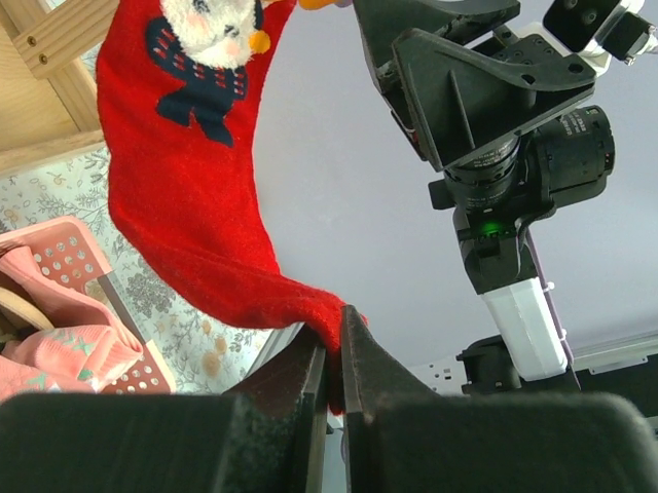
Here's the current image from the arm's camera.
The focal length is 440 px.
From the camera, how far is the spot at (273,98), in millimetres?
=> Approx. 801 millimetres
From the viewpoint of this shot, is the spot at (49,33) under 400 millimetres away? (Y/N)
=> N
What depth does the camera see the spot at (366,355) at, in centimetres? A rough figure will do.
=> Approx. 9 centimetres
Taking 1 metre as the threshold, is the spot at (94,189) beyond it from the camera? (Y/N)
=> N
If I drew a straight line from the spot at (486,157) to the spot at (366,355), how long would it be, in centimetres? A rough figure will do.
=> Approx. 25 centimetres
